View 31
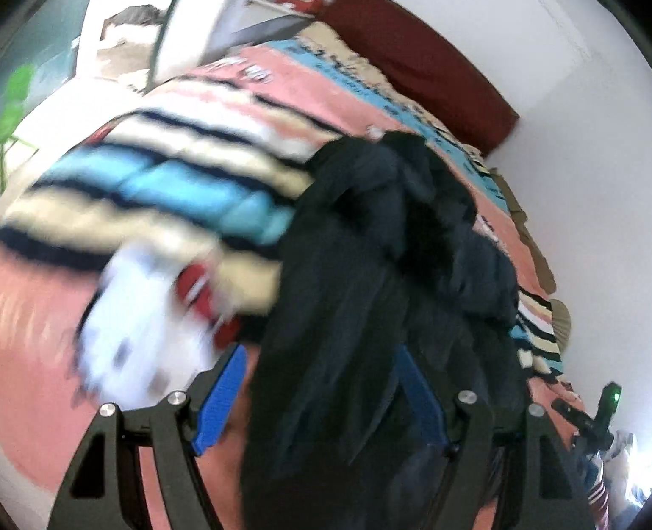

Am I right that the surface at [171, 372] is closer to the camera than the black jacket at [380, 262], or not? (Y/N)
Y
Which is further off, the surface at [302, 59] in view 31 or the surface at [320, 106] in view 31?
surface at [302, 59] in view 31
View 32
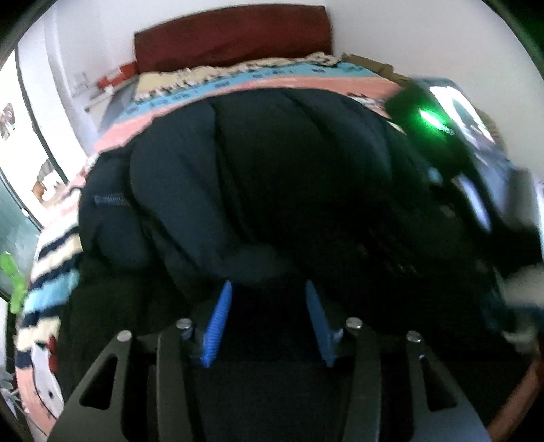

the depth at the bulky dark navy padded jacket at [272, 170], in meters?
0.163
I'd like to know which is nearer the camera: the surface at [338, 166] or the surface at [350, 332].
surface at [350, 332]
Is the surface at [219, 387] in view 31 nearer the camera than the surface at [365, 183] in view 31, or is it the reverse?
surface at [219, 387] in view 31
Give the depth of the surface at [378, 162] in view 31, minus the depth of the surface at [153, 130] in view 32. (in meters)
0.147
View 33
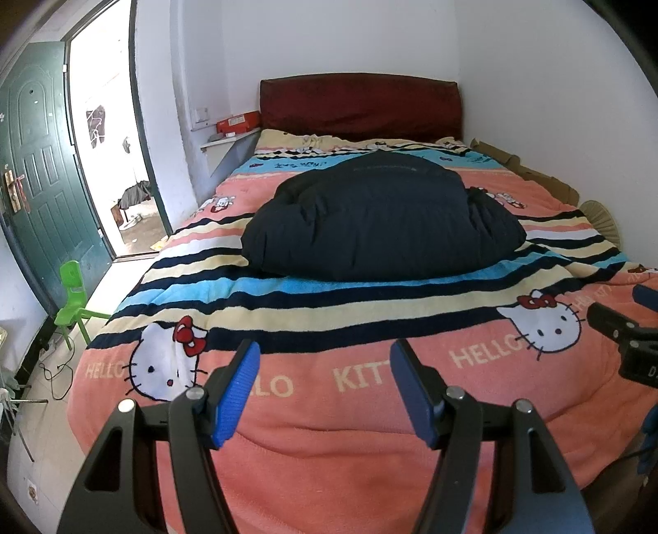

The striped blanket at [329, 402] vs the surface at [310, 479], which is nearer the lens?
surface at [310, 479]
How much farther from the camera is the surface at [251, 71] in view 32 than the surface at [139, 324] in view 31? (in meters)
0.809
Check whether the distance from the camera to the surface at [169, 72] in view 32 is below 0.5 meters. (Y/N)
N
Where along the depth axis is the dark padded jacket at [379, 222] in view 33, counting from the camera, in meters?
0.359
